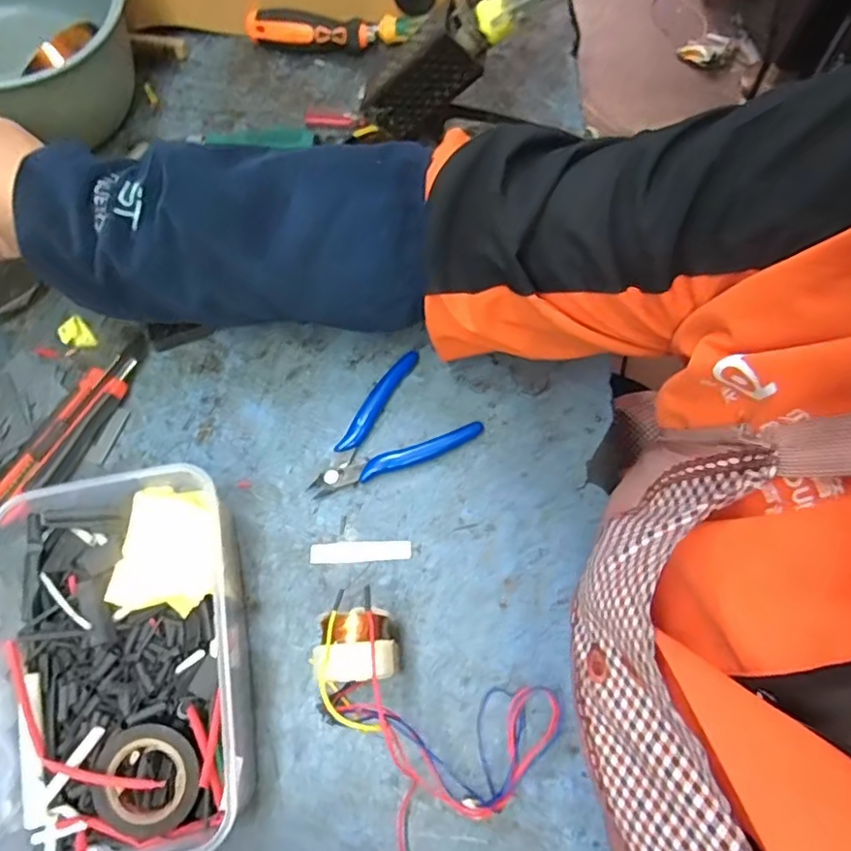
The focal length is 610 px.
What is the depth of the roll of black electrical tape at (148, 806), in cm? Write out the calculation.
Endpoints: (145, 723), (145, 840)
Physical size ≈ 6.2 cm
Apparent size = 840 - 723 = 117 px
Depth = focal length × physical size / apparent size = 610 × 6.2 / 117 = 32.3 cm
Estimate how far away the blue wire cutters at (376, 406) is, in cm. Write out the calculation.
Endpoints: (309, 488), (483, 425)
Physical size ≈ 13.2 cm
Apparent size = √((483 - 309)² + (488 - 425)²) = 185 px
Depth = focal length × physical size / apparent size = 610 × 13.2 / 185 = 43.5 cm
